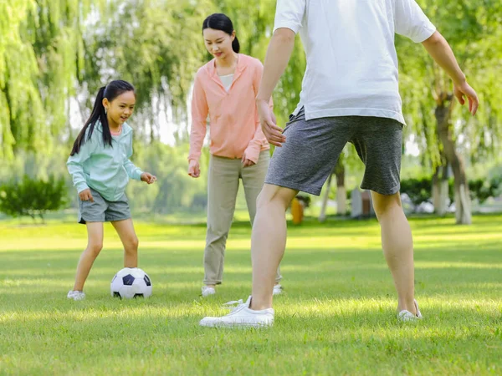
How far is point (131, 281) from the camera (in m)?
5.844
